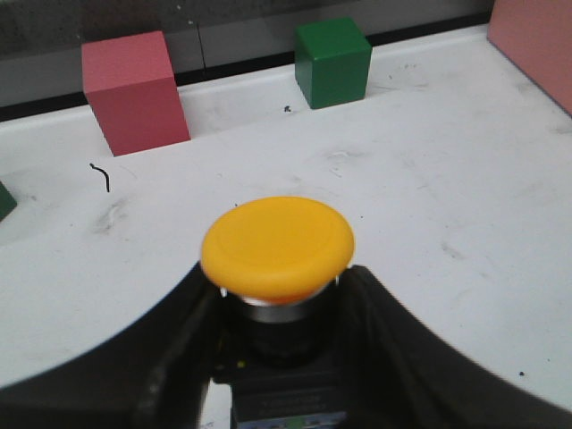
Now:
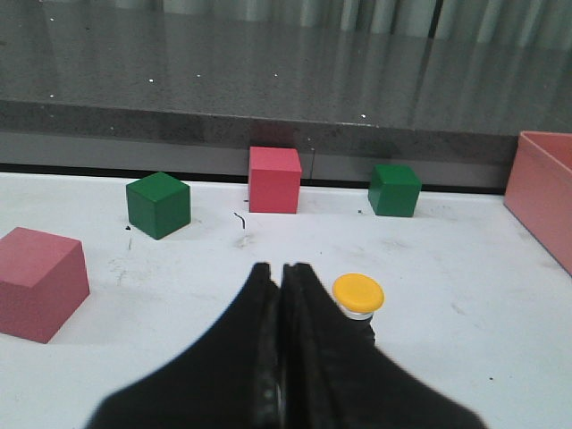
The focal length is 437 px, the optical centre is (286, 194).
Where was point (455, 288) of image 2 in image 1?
[443, 212]
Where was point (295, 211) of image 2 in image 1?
[187, 136]
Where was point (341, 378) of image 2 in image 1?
on the gripper
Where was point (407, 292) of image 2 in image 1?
[374, 243]
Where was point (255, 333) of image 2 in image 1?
on the gripper
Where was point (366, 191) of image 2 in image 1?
[293, 69]
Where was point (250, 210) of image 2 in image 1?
[115, 153]
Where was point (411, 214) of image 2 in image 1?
[362, 94]
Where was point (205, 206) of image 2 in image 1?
[40, 163]
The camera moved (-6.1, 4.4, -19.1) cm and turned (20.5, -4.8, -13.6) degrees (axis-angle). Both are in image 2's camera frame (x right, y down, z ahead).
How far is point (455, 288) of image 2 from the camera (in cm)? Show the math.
Match in image 1: (443, 212)
Lens distortion: small
With the camera's turn undone = (443, 212) rotated by (-20.5, 4.8, 13.6) degrees = (474, 429)
Parallax in y = 429 - 288 = 141 px
Pixels from centre = 429 - 194 = 235 px
Depth = (focal length * move down - pixels from centre * move ahead) / parallax = (437 * 4.4 - 235 * (-19.1)) / 141 = (1922.8 - (-4488.5)) / 141 = 6411.3 / 141 = 45.5 cm
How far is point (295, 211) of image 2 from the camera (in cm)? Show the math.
Match in image 1: (187, 136)
Lens distortion: small
With the camera's turn undone = (187, 136) rotated by (-20.5, 4.8, 13.6) degrees = (222, 275)
Parallax in x = 222 - 295 = -73 px
Pixels from centre = 222 - 286 = -64 px
Depth = (focal length * move right - pixels from centre * move ahead) / parallax = (437 * (-6.1) - (-64) * (-19.1)) / (-73) = (-2665.7 - 1222.4) / (-73) = -3888.1 / (-73) = 53.3 cm
